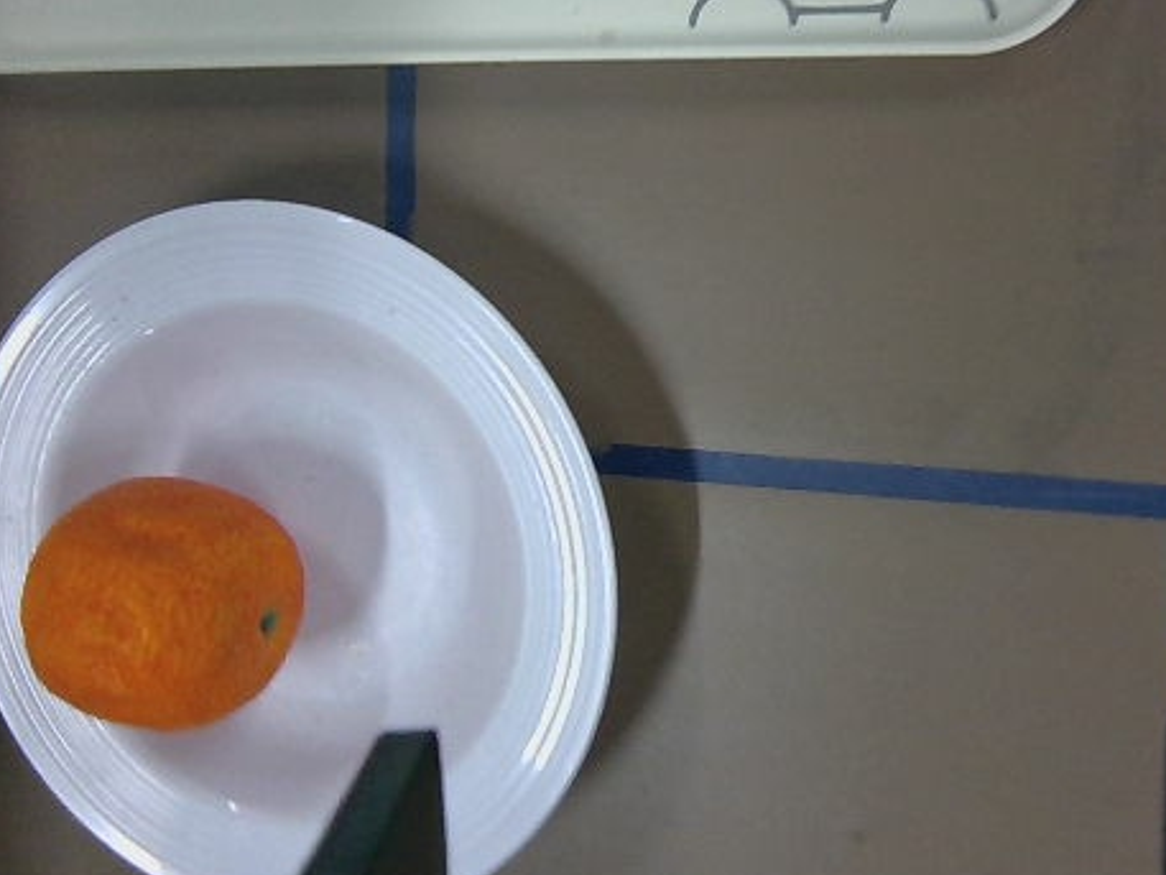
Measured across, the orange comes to 7.5 cm.
